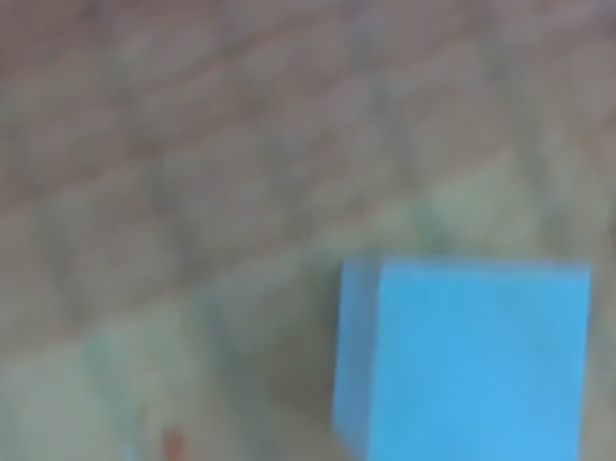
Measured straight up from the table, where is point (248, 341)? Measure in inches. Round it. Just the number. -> 0
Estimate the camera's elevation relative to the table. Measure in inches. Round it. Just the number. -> 13
